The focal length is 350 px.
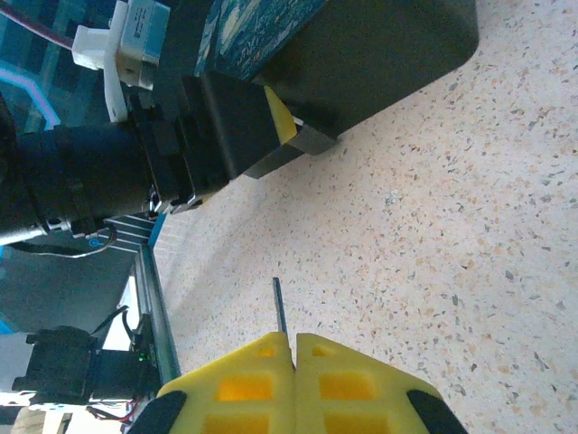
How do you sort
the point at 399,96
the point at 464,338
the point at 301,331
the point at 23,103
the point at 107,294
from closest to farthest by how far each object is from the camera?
the point at 464,338, the point at 399,96, the point at 301,331, the point at 23,103, the point at 107,294

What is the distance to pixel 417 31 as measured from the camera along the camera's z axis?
176 millimetres

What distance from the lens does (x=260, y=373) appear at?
0.071 metres

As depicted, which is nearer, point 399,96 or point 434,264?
point 434,264

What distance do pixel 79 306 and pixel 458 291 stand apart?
79.3 centimetres

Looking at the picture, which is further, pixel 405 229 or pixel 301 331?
pixel 301 331

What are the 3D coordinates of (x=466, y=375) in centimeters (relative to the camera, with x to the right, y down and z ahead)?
(7.7, 6.7, 15.2)

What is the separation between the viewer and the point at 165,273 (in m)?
0.548

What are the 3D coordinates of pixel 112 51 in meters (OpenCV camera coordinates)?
(-0.101, -0.095, 0.198)

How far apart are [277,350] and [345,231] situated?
0.165 m

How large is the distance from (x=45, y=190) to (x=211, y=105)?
9.2 cm

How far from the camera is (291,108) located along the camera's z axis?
236 millimetres

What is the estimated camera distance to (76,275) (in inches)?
27.94

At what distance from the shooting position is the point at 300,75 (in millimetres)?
209

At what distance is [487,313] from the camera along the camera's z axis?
0.152 m

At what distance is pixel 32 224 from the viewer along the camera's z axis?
17.2 cm

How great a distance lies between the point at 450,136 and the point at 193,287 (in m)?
0.346
